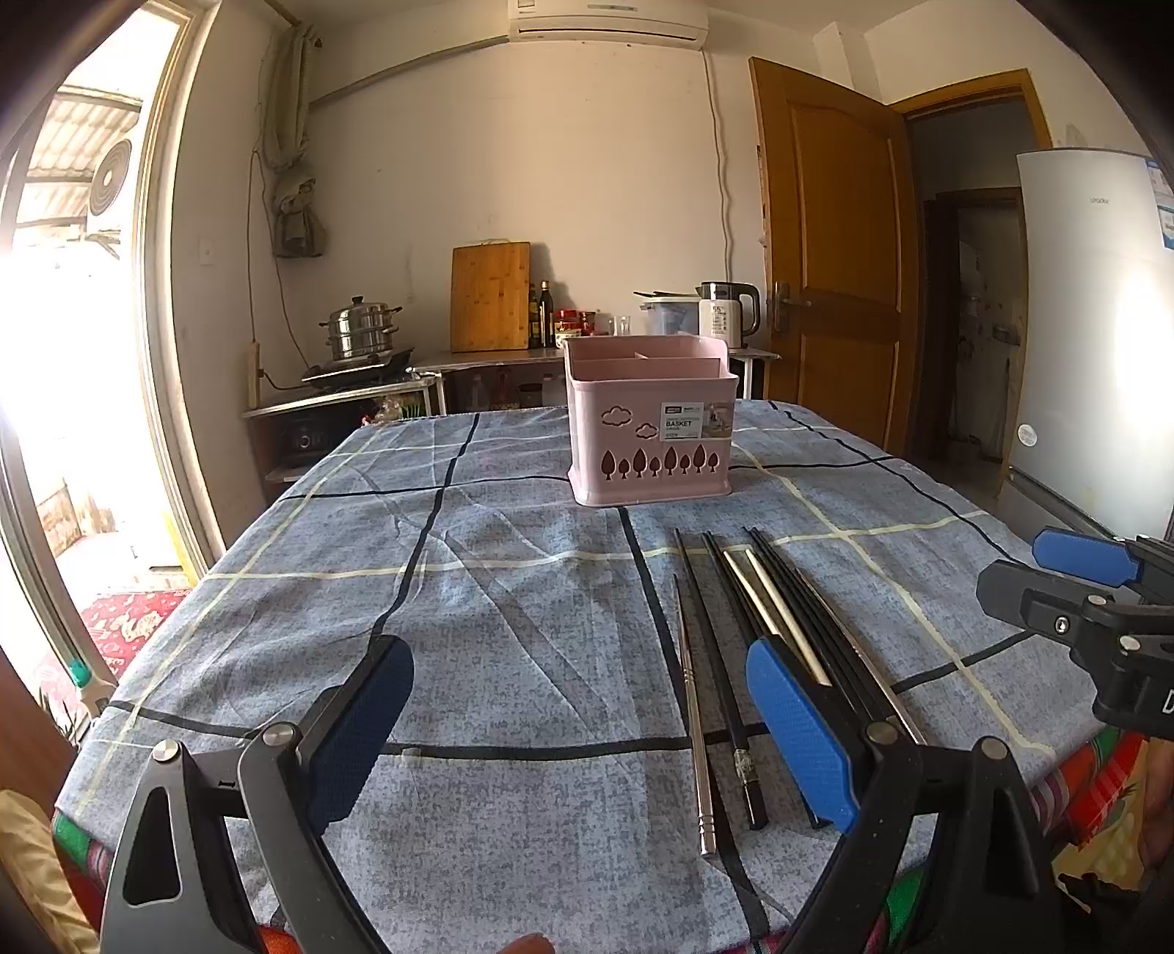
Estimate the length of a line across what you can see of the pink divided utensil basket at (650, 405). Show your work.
Physical size: about 14.6 cm
Opposite edges: (569, 422), (733, 416)
Size in pixels = sqrt((733 - 569)^2 + (422 - 416)^2) = 164 px
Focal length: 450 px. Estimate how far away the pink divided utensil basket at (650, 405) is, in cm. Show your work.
Distance = focal length * physical size / size in pixels = 450 * 14.6 / 164 = 40.1 cm
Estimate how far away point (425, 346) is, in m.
1.68
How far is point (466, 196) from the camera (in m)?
1.43
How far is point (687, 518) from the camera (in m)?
0.36
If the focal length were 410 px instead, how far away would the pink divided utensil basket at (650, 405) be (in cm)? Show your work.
Distance = focal length * physical size / size in pixels = 410 * 14.6 / 164 = 36.5 cm
